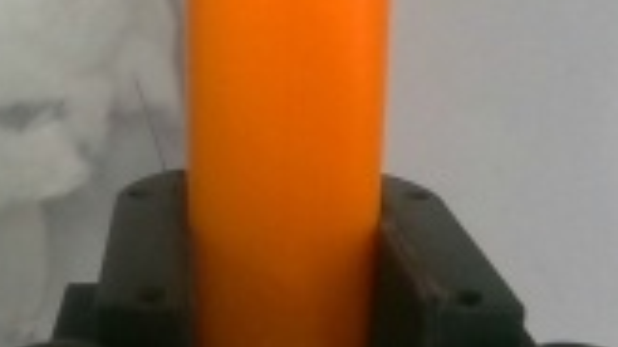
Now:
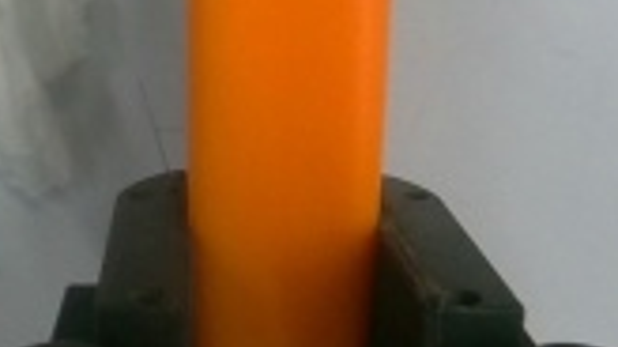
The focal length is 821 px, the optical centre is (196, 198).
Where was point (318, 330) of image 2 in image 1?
moved
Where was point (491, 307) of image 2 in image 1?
on the gripper
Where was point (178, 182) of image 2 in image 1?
on the gripper
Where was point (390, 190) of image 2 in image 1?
on the gripper
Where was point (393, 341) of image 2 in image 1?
on the gripper
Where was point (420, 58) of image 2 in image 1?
out of view
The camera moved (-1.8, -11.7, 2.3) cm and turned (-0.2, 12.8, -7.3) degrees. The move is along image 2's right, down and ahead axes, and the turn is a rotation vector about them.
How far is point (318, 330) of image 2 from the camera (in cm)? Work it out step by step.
Match in image 1: it moved, so can't triangulate
Depth ≈ 9.2 cm
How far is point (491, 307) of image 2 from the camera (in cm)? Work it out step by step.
Match in image 1: it moves with the camera, so can't triangulate
Depth ≈ 7.6 cm
